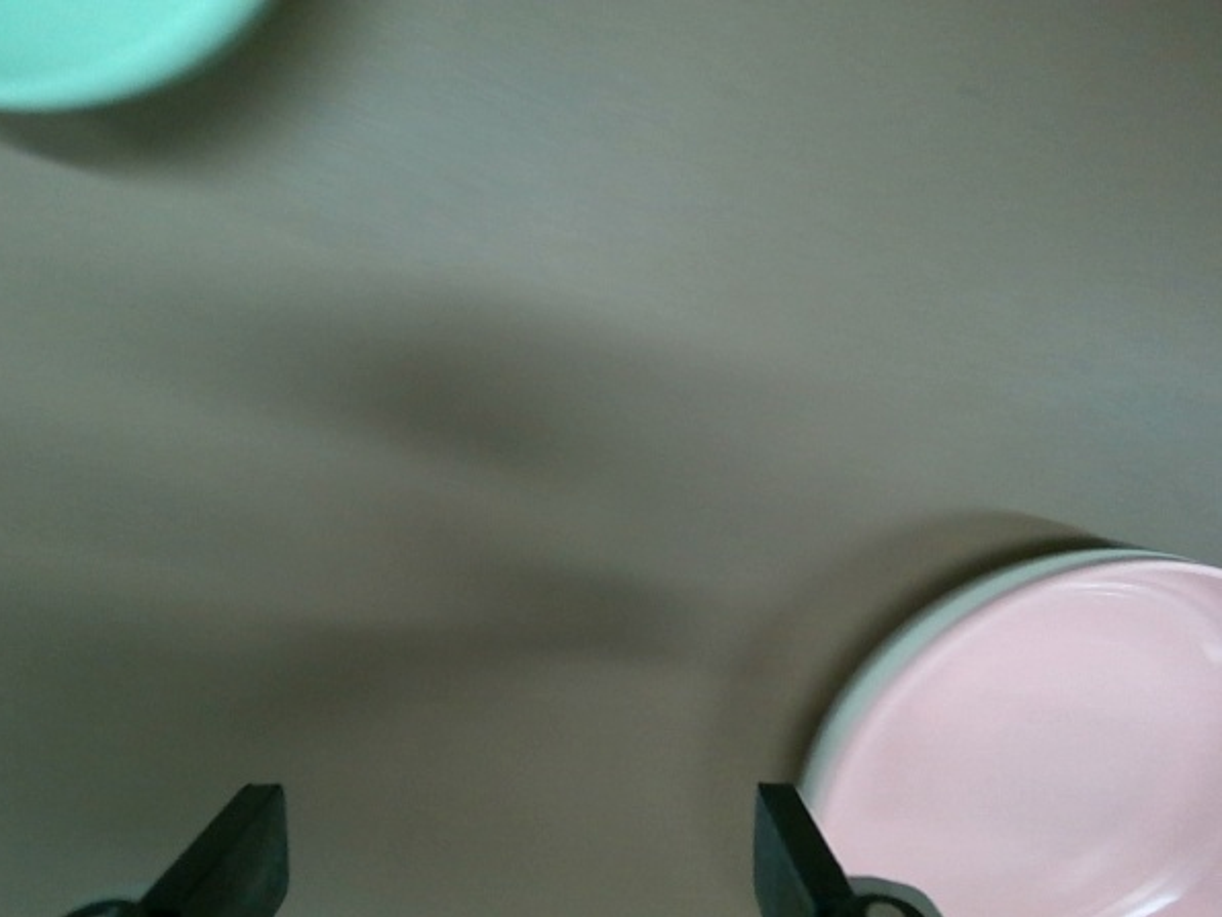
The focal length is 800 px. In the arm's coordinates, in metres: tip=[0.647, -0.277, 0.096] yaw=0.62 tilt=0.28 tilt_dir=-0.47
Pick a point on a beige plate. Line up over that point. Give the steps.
Beige plate: at (870, 688)
Where the gripper would land: (497, 580)
Error right in the picture: about 0.131 m
Error up in the picture: about -0.047 m
Picture right, in the arm's axes = (cos(yaw), sin(yaw)) = (cos(0.62), sin(0.62)) = (0.814, 0.581)
Picture up, in the arm's axes = (-sin(yaw), cos(yaw)) = (-0.581, 0.814)
Move = error right * picture right + error up * picture up = 0.131 * (0.814, 0.581) + (-0.047) * (-0.581, 0.814) = (0.134, 0.038) m
New position = tip + move = (0.647, -0.277) + (0.134, 0.038) = (0.781, -0.239) m
Length of the move = sqrt(0.134^2 + 0.038^2) = 0.139 m
Lined up already (within 0.02 m)? 0.139 >= 0.02, so no
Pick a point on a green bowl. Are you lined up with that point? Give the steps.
Green bowl: at (52, 40)
Where the gripper would land: (497, 580)
Error right in the picture: about -0.100 m
Error up in the picture: about 0.157 m
Picture right, in the arm's axes = (cos(yaw), sin(yaw)) = (cos(0.62), sin(0.62)) = (0.814, 0.581)
Picture up, in the arm's axes = (-sin(yaw), cos(yaw)) = (-0.581, 0.814)
Move = error right * picture right + error up * picture up = -0.100 * (0.814, 0.581) + 0.157 * (-0.581, 0.814) = (-0.173, 0.070) m
New position = tip + move = (0.647, -0.277) + (-0.173, 0.070) = (0.474, -0.207) m
Length of the move = sqrt((-0.173)^2 + 0.070^2) = 0.187 m
Lined up (within 0.02 m)? 0.187 >= 0.02, so no
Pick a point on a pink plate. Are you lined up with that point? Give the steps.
Pink plate: at (1048, 770)
Where the gripper would land: (497, 580)
Error right in the picture: about 0.220 m
Error up in the picture: about -0.100 m
Picture right, in the arm's axes = (cos(yaw), sin(yaw)) = (cos(0.62), sin(0.62)) = (0.814, 0.581)
Picture up, in the arm's axes = (-sin(yaw), cos(yaw)) = (-0.581, 0.814)
Move = error right * picture right + error up * picture up = 0.220 * (0.814, 0.581) + (-0.100) * (-0.581, 0.814) = (0.237, 0.046) m
New position = tip + move = (0.647, -0.277) + (0.237, 0.046) = (0.884, -0.231) m
Length of the move = sqrt(0.237^2 + 0.046^2) = 0.241 m
Lined up (within 0.02 m)? 0.241 >= 0.02, so no
